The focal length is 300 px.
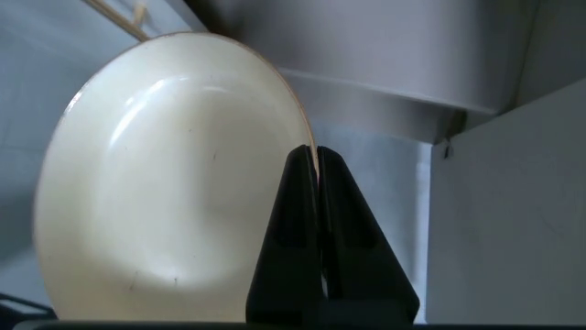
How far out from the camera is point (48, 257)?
149 mm

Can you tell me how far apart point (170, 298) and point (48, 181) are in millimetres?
89

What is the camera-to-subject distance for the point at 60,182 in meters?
0.161

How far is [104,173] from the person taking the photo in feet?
0.571

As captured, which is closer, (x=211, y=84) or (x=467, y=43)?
(x=211, y=84)

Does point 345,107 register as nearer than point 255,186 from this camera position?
No

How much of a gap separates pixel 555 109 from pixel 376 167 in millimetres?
555

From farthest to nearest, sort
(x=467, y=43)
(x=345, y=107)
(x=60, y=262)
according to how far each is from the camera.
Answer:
1. (x=345, y=107)
2. (x=467, y=43)
3. (x=60, y=262)

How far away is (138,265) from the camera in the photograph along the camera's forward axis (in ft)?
0.552

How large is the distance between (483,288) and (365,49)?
14.44 inches

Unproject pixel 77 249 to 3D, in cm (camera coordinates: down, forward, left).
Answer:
(4.5, 15.9, 11.4)

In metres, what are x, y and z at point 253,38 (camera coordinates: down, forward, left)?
(-0.204, 0.485, 0.061)

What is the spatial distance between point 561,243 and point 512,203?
8.3 centimetres

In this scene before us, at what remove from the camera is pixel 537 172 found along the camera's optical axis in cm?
29.2

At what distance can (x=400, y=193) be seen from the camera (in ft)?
2.677

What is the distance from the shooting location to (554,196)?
265mm

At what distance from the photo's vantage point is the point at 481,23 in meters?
0.428

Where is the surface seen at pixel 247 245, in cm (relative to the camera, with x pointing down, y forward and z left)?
(4.3, 16.3, 2.4)

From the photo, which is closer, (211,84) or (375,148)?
(211,84)

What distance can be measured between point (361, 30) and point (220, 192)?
0.391 metres

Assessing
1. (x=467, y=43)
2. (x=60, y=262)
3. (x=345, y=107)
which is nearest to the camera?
(x=60, y=262)

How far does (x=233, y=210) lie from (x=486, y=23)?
467 millimetres

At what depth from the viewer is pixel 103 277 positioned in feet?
0.526
